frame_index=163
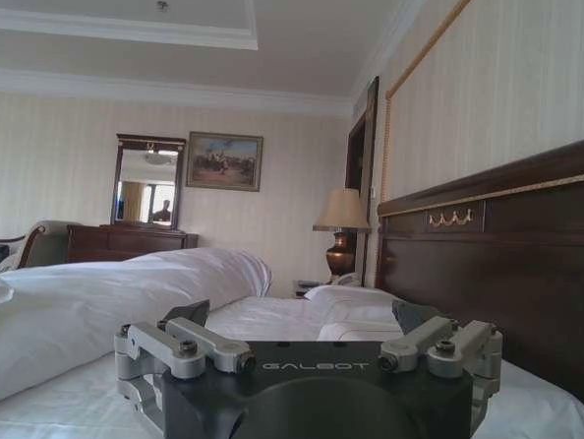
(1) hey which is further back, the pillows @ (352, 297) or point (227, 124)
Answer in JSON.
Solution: {"value": "point (227, 124)"}
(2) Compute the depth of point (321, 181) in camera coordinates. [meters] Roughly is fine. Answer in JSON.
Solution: {"value_m": 4.2}
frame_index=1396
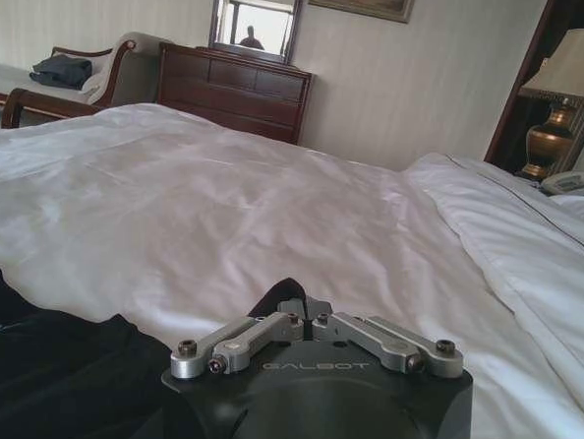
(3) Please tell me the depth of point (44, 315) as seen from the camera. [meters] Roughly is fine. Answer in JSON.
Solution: {"value_m": 0.4}
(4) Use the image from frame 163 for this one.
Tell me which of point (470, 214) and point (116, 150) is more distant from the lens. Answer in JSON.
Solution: {"value": "point (116, 150)"}
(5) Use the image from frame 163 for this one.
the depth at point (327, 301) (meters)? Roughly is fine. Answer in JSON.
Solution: {"value_m": 1.8}
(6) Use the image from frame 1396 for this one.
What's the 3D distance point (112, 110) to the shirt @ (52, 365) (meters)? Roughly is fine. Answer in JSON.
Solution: {"value_m": 1.2}
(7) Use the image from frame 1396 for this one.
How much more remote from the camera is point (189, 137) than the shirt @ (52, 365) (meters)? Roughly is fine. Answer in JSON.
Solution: {"value_m": 0.8}
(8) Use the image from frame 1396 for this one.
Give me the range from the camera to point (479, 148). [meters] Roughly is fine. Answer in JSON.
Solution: {"value_m": 3.3}
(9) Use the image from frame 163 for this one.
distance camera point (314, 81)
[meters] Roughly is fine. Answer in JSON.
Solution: {"value_m": 3.9}
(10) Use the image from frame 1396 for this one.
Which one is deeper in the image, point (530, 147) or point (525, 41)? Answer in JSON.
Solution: {"value": "point (525, 41)"}
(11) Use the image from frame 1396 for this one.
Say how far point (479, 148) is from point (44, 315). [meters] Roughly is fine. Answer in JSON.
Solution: {"value_m": 3.5}
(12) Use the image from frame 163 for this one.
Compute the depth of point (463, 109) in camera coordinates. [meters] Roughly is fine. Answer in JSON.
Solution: {"value_m": 1.5}
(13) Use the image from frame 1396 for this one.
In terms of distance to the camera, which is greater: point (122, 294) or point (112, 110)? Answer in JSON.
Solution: {"value": "point (112, 110)"}
